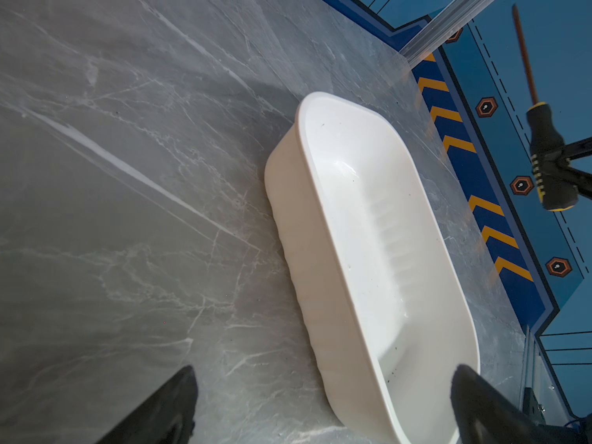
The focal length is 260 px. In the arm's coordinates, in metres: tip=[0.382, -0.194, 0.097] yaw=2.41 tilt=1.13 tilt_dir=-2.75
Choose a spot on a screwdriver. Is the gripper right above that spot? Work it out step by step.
Screwdriver: pixel (559, 194)
Spot straight below the gripper: (227, 384)
Offset right in the picture ≈ 0.228 m
Offset up in the picture ≈ 0.144 m
Picture right, in the arm's axes = (cos(yaw), sin(yaw)) = (cos(2.41), sin(2.41)) = (-0.744, 0.668)
Picture up, in the arm's axes = (-sin(yaw), cos(yaw)) = (-0.668, -0.744)
Move = offset right × picture right + offset up × picture up = 0.228 × (-0.744, 0.668) + 0.144 × (-0.668, -0.744) = (-0.266, 0.045) m
New position = tip + move = (0.382, -0.194) + (-0.266, 0.045) = (0.116, -0.149) m
Length of the move = √((-0.266)² + 0.045²) = 0.270 m
Lined up (within 0.02 m)? 0.270 ≥ 0.02, so no
